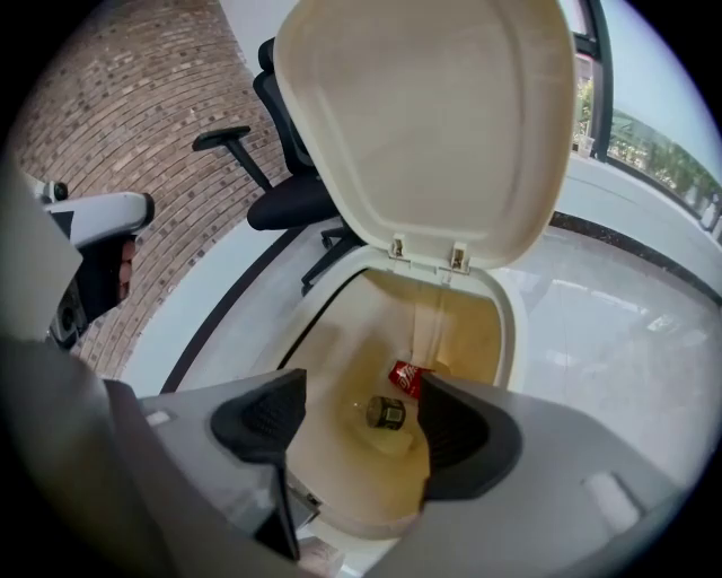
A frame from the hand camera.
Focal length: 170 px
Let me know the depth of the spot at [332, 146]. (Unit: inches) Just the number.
4.9
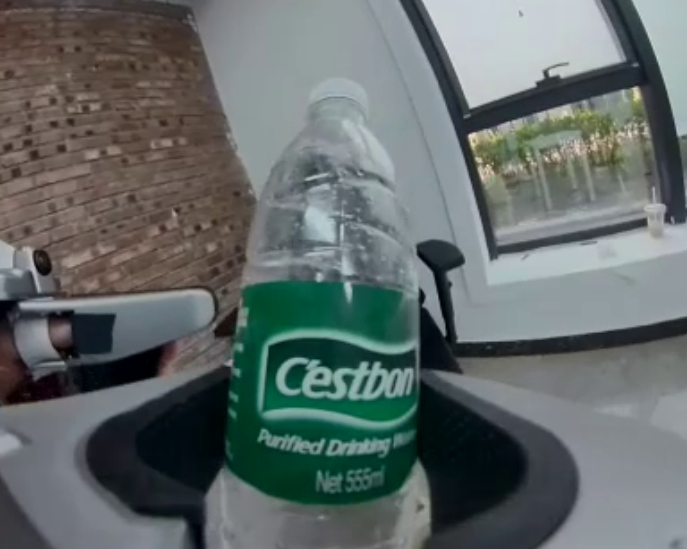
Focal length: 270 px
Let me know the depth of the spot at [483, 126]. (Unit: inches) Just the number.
40.5
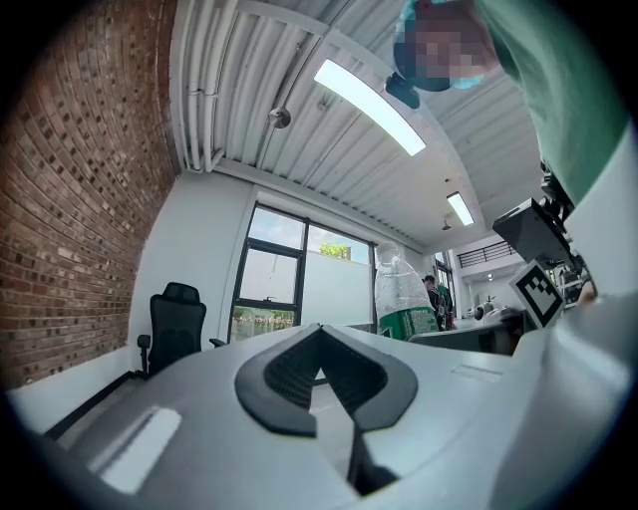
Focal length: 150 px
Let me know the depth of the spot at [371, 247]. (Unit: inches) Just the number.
131.6
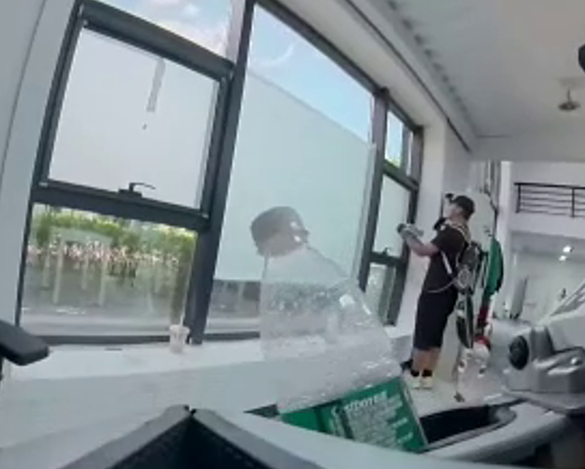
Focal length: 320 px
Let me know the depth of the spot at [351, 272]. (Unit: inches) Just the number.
112.2
